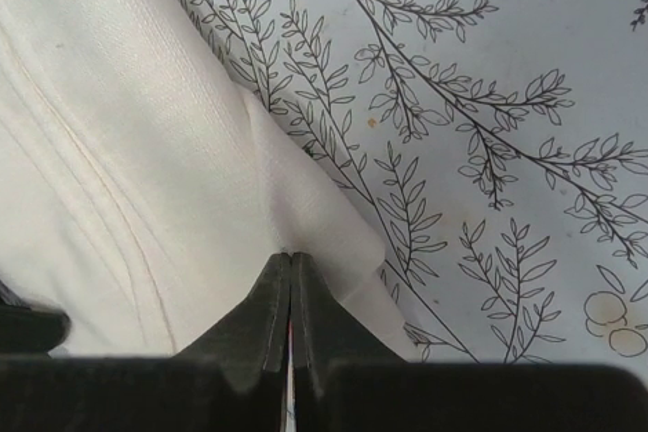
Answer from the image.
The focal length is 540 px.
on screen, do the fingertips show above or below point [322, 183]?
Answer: In the picture, the fingertips are below point [322, 183].
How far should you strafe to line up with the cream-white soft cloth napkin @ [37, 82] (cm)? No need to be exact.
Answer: The side offset from the fingertips to the cream-white soft cloth napkin @ [37, 82] works out to 8cm to the left.
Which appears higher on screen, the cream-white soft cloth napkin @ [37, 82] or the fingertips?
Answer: In the photo, the cream-white soft cloth napkin @ [37, 82] appears higher than the fingertips.
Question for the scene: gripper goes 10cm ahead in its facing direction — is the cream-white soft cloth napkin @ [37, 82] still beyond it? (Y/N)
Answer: N
